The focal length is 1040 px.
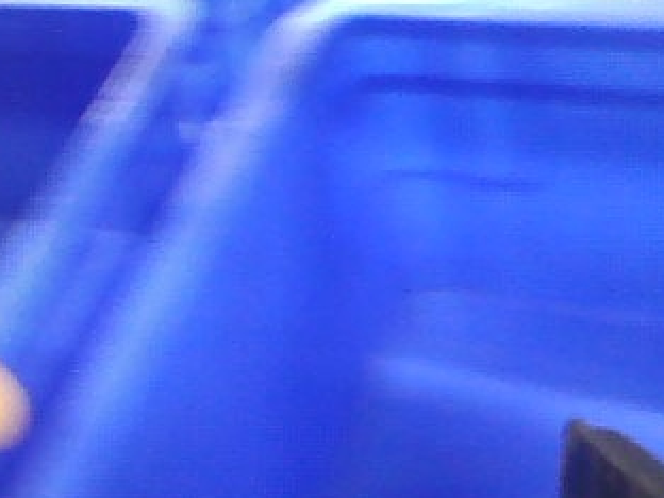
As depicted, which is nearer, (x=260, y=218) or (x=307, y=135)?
(x=260, y=218)

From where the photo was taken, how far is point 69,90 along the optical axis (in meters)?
0.447

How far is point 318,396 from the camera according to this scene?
0.387m

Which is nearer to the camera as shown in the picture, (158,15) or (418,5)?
(418,5)

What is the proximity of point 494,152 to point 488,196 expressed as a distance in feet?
0.085

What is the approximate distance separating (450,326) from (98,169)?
0.181m

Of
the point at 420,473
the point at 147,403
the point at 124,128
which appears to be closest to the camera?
the point at 147,403

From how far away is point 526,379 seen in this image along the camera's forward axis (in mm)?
426

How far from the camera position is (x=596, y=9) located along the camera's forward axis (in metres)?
0.327

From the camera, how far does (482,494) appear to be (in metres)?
0.401

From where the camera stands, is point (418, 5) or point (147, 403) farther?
point (418, 5)

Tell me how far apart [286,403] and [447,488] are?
8.3cm

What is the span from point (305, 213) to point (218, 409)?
0.264 ft

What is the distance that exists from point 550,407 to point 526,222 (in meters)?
0.073

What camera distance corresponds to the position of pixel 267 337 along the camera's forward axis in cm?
34.4

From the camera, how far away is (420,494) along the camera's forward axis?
0.406 metres

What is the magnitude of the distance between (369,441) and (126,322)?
0.165m

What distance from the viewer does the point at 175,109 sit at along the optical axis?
38.6cm

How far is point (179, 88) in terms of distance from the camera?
39.1 cm

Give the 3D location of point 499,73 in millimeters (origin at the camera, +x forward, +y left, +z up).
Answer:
(356, -56, 59)

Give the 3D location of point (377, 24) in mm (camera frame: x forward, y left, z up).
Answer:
(357, -16, 77)

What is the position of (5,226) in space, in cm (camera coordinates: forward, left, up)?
(54.3, 17.3, 1.2)

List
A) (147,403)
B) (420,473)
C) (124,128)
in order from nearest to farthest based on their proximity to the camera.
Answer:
1. (147,403)
2. (124,128)
3. (420,473)
